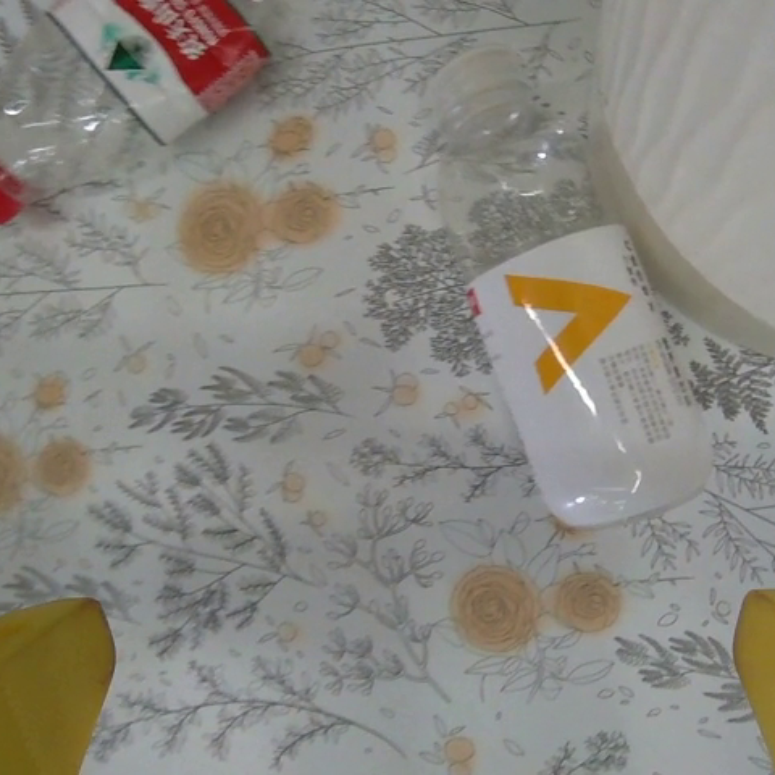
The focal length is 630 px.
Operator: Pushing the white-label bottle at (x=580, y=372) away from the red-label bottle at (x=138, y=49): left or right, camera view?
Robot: right
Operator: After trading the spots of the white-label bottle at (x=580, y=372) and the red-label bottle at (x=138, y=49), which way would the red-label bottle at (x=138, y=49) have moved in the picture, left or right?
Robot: right
